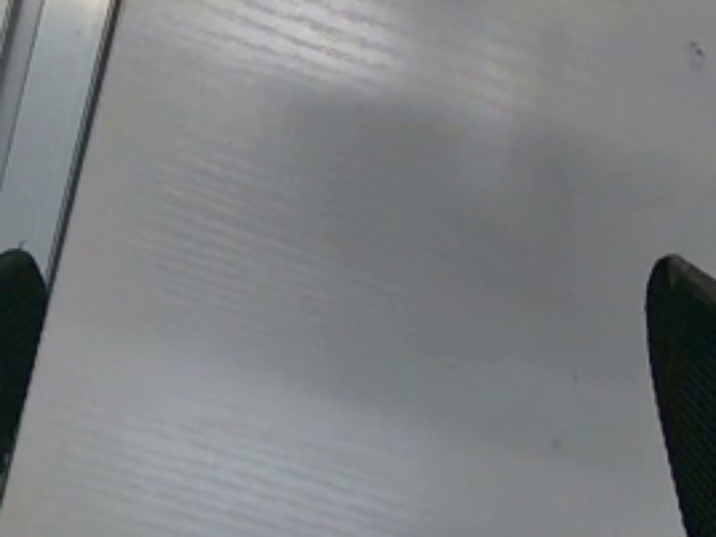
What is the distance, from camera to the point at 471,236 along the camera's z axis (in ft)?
0.962

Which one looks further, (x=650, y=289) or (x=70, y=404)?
(x=70, y=404)

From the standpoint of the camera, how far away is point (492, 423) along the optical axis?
0.305 meters

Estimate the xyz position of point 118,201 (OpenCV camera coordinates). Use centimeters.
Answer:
(-6.7, -1.9, 29.8)

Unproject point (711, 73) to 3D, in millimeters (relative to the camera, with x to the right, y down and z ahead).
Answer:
(95, -53, 279)

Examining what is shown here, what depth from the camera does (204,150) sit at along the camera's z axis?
293mm

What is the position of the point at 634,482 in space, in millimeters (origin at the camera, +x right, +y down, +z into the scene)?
(78, 60, 306)

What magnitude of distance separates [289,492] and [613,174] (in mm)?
129

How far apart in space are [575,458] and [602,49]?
0.378 feet

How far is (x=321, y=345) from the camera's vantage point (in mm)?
303

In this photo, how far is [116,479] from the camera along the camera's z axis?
0.316 meters

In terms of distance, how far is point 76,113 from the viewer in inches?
11.56

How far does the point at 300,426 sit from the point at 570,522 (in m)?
0.082

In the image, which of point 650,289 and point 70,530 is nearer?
point 650,289

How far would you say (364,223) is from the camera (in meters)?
0.294

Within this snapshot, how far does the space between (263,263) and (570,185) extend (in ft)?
0.288

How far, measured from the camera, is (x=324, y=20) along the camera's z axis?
0.928 feet

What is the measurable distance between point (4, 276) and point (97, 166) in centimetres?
16.4

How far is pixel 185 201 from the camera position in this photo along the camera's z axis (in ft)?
0.972

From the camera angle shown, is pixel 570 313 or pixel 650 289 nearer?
pixel 650 289

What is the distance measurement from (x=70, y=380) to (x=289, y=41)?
116mm
